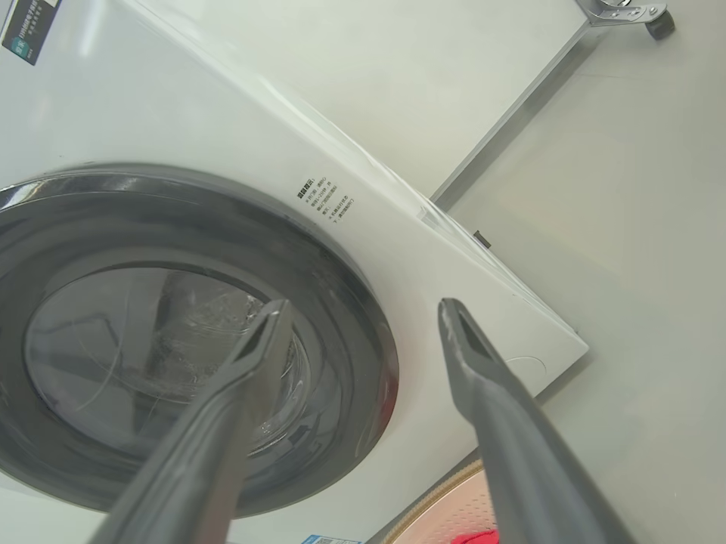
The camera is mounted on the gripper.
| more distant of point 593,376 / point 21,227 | point 593,376 |
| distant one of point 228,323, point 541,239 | point 541,239 |
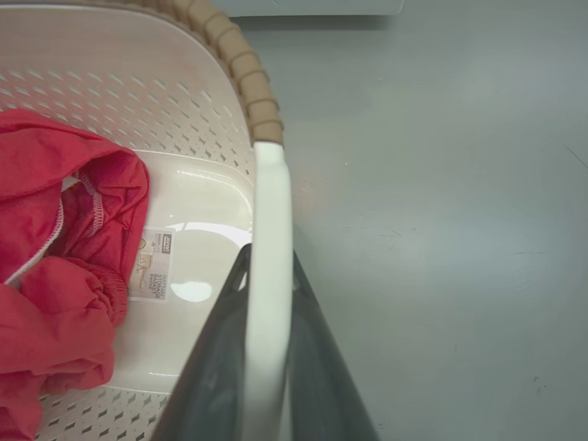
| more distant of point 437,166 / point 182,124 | point 437,166 |
